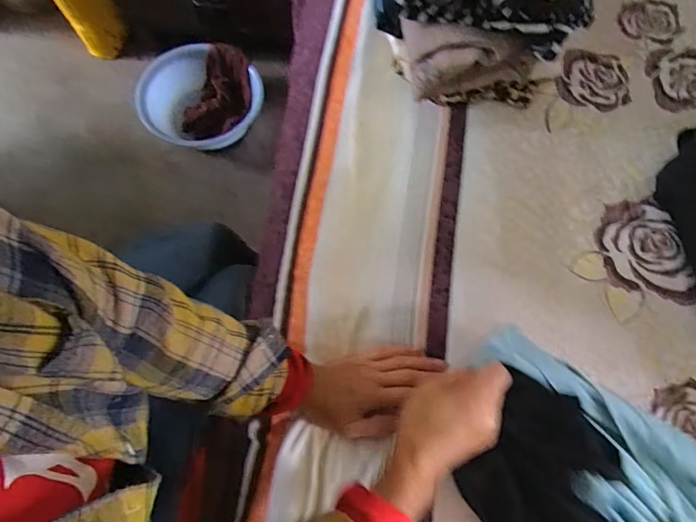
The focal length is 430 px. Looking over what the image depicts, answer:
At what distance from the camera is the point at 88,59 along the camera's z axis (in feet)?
4.842

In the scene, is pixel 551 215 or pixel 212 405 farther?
pixel 551 215

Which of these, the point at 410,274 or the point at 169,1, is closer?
the point at 410,274

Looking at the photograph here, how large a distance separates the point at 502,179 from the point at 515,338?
22.0 centimetres

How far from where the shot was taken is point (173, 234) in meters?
0.694

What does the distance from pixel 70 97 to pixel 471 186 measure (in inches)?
60.28

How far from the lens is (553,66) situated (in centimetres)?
60.9

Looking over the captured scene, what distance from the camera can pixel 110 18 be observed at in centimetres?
138.0

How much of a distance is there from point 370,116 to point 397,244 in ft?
0.635

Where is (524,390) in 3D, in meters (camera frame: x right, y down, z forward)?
(0.163, 0.120, 0.401)

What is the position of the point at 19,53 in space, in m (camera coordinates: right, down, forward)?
(-1.166, -0.737, 1.543)

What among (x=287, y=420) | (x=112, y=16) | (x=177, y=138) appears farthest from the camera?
(x=112, y=16)

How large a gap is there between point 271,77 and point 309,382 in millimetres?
1157

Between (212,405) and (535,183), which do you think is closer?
(212,405)

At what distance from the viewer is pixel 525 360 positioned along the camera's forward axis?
40.3 cm

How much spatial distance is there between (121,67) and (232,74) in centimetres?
40.4

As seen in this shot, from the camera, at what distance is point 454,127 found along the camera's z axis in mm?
576

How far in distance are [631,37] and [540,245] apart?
0.396 m

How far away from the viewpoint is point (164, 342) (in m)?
0.376

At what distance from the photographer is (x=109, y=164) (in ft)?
4.641

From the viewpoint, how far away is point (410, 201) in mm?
550

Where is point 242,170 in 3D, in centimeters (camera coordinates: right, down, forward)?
(-32.9, -28.2, 135.0)

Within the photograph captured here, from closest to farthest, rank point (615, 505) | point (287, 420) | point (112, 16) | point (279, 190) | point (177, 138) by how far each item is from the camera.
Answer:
point (615, 505)
point (287, 420)
point (279, 190)
point (177, 138)
point (112, 16)
